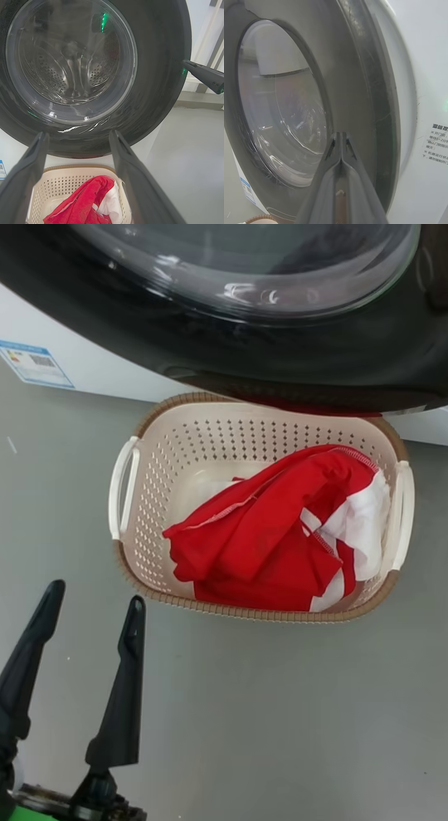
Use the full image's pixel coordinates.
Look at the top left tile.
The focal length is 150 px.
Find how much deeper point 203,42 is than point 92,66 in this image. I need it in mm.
985
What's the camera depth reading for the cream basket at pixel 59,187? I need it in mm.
517
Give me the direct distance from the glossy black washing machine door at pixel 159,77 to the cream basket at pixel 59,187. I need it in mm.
475
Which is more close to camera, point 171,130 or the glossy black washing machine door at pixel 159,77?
glossy black washing machine door at pixel 159,77
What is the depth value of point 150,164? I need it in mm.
777
